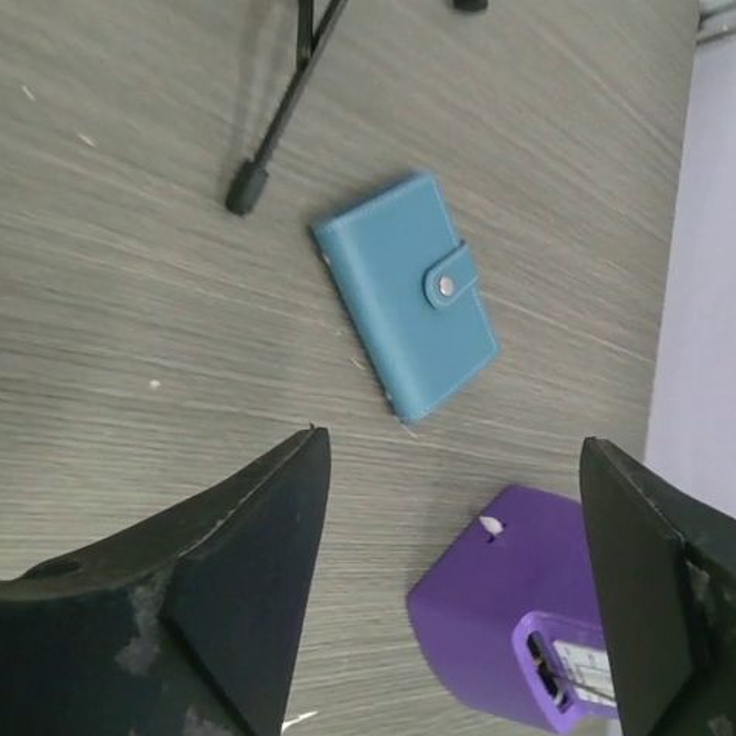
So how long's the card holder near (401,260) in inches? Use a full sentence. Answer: Based on the photo, the length of the card holder near (401,260) is estimated at 4.1 inches.
